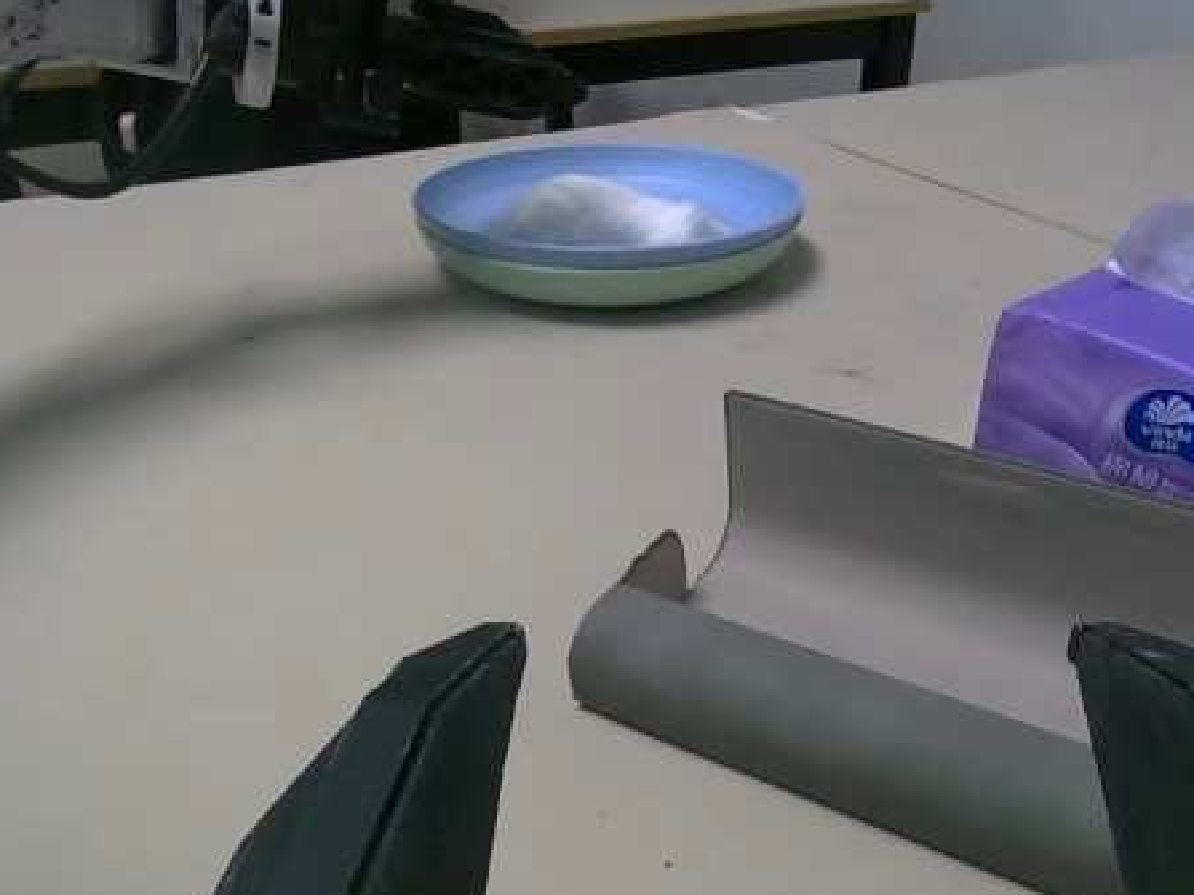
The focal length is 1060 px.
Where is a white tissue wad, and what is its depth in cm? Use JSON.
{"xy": [570, 209], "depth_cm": 57.9}
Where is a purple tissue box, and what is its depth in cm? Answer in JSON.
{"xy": [1120, 383], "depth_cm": 30.8}
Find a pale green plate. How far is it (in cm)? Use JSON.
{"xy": [605, 289], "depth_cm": 45.9}
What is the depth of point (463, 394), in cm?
41.0
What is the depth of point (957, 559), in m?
0.290
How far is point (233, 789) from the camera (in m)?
0.239
